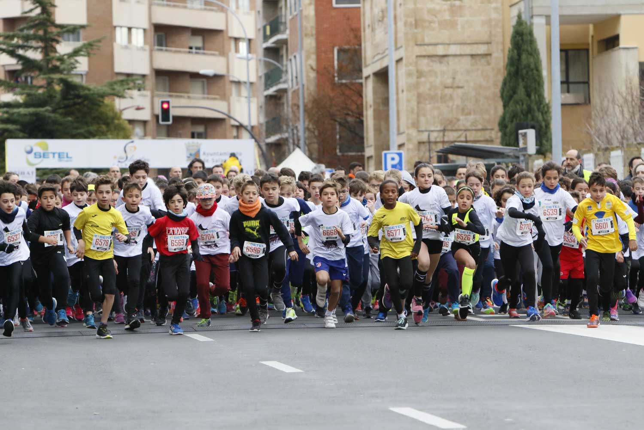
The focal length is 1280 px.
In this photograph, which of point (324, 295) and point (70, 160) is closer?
point (324, 295)

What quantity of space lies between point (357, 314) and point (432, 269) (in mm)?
2171

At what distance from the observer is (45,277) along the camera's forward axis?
15.3 metres

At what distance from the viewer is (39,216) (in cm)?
1495

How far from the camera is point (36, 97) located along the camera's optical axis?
66.4 m

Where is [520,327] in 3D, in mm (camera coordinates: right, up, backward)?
(2218, -1261, -14273)

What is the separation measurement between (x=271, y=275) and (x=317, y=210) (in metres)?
1.80

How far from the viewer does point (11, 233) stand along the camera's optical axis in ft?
46.4

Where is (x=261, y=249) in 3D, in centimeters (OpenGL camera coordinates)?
(-69, -39, -1441)

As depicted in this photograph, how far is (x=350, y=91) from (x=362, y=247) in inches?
2074

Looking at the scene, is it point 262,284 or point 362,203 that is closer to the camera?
point 262,284

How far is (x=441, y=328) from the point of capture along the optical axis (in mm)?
14305

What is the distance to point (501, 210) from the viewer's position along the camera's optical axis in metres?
16.7

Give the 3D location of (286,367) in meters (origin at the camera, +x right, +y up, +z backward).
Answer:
(-0.30, -1.28, -10.76)

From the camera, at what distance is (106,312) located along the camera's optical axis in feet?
45.8

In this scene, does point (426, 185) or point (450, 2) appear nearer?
point (426, 185)

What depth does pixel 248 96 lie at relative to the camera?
65062mm

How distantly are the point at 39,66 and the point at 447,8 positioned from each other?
25.4 m

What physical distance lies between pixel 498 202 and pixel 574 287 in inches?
74.6

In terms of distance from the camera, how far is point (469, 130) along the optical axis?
4975 centimetres

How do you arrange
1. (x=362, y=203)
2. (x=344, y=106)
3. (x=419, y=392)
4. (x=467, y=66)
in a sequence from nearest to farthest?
(x=419, y=392) → (x=362, y=203) → (x=467, y=66) → (x=344, y=106)

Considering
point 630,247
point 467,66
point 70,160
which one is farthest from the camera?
point 467,66

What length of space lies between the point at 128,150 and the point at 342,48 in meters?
30.2
